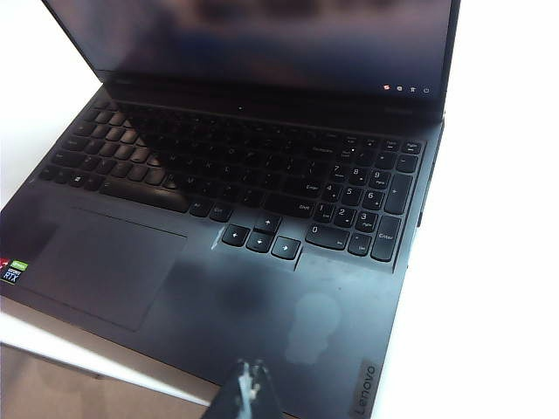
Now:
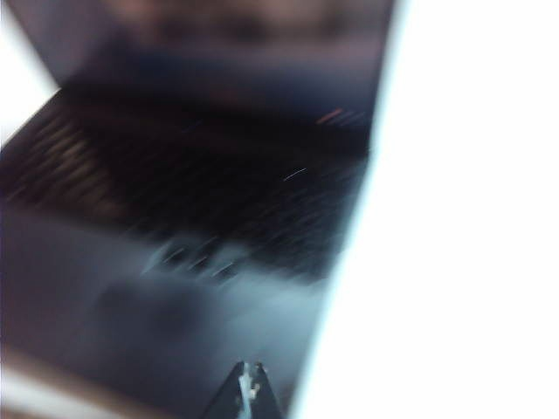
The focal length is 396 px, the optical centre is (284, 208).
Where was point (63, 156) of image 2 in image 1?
[117, 143]
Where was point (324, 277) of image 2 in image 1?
[398, 256]
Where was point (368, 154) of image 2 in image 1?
[435, 122]
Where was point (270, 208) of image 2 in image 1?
[331, 184]
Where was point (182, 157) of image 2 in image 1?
[236, 137]
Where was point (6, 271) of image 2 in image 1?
[71, 258]
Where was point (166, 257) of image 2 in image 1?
[227, 239]
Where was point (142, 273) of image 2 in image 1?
[205, 255]
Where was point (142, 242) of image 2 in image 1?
[202, 224]
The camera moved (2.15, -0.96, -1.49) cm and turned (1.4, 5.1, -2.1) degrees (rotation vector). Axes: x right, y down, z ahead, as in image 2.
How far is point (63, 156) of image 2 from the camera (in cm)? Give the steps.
In image 1: (117, 143)
Lens distortion: small
Corrected for the turn = (117, 143) rotated by (-1.4, -5.1, 2.1) degrees = (77, 143)
Shift in x = 77 - 63 = 14 px
Pixels from centre = 77 - 284 = -207 px
Depth = (focal length · move right - pixels from centre · move ahead) / shift = (396 · 2.15 - (-207) · (-1.49)) / 14 = (851.4 - 308.43) / 14 = 542.97 / 14 = 38.8 cm
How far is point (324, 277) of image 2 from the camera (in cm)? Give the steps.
In image 1: (398, 256)
Lens distortion: small
Corrected for the turn = (398, 256) rotated by (-1.4, -5.1, 2.1) degrees = (359, 268)
Shift in x = 359 - 324 = 35 px
Pixels from centre = 359 - 284 = 75 px
Depth = (focal length · move right - pixels from centre · move ahead) / shift = (396 · 2.15 - 75 · (-1.49)) / 35 = (851.4 - (-111.75)) / 35 = 963.15 / 35 = 27.5 cm
